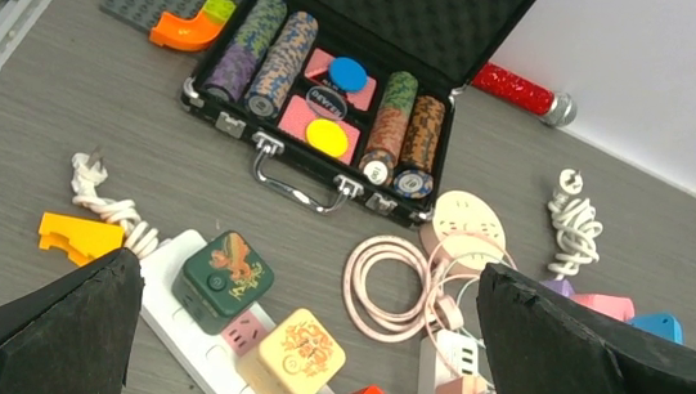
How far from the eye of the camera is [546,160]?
819mm

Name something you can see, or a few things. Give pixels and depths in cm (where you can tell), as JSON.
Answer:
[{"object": "white power strip", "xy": [207, 350], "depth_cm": 44.5}, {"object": "pink triangular socket", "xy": [601, 307]}]

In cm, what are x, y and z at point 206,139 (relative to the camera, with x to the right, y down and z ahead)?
(-14.9, -6.0, 57.9)

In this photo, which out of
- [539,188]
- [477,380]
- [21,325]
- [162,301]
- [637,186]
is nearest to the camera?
[21,325]

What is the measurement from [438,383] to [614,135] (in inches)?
22.51

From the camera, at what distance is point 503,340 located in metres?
0.131

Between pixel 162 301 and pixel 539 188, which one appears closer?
pixel 162 301

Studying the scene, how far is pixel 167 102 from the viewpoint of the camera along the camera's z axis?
1.904 ft

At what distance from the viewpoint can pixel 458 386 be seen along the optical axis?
0.491 m

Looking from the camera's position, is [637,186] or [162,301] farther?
[637,186]

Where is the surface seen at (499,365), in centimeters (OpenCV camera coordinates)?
(3.6, 4.0, 13.3)

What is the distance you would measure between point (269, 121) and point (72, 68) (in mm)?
206

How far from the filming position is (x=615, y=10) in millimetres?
734

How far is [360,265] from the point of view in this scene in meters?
0.577

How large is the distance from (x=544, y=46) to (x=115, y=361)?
78.3 cm

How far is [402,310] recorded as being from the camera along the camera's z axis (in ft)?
1.917

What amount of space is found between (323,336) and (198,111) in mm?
278

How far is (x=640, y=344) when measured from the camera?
0.297 ft
